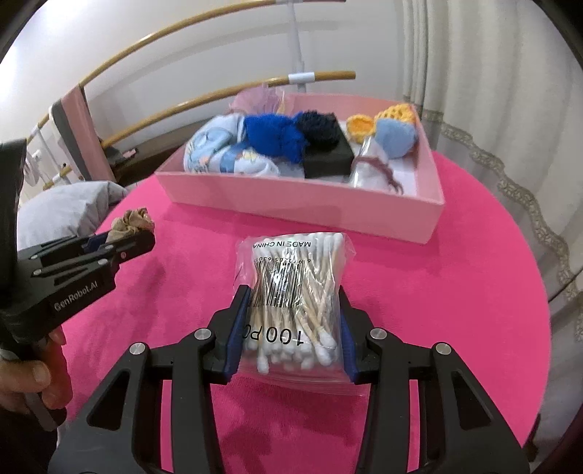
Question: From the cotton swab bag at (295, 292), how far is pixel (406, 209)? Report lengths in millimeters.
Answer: 101

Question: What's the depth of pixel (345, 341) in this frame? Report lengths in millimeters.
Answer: 80

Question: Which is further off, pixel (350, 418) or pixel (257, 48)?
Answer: pixel (257, 48)

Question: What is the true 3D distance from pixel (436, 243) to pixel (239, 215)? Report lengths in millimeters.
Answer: 183

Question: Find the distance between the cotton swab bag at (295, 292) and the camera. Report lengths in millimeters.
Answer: 102

